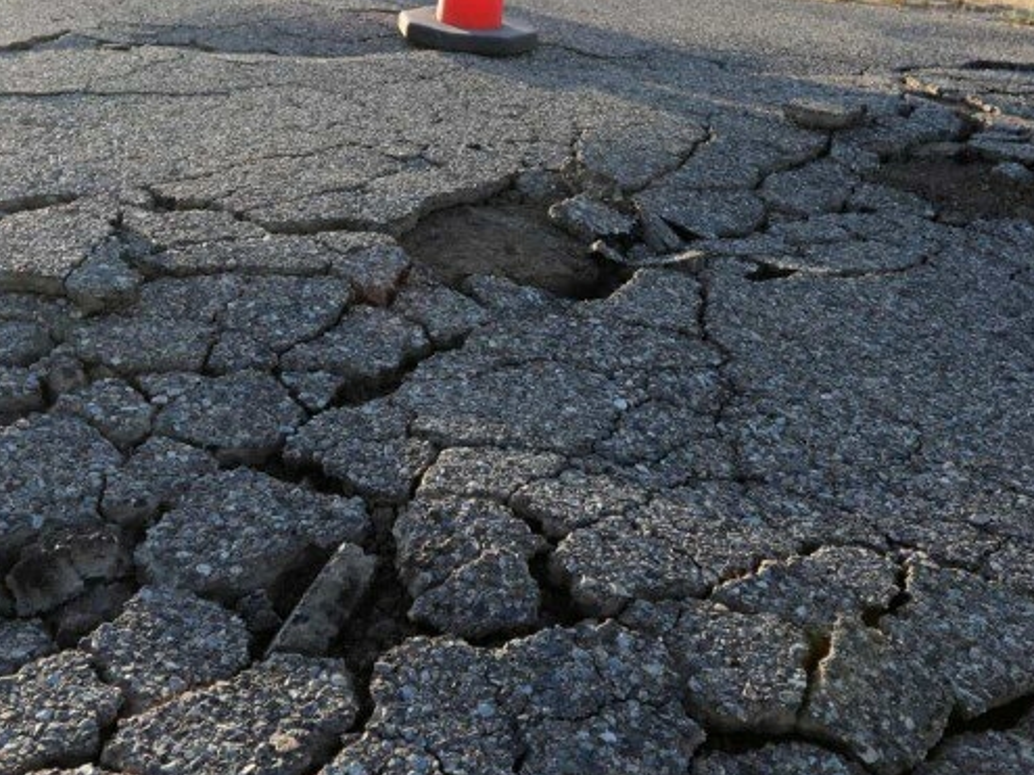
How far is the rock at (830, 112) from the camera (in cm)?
390.0
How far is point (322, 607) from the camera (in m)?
1.741
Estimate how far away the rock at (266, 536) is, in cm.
187.6
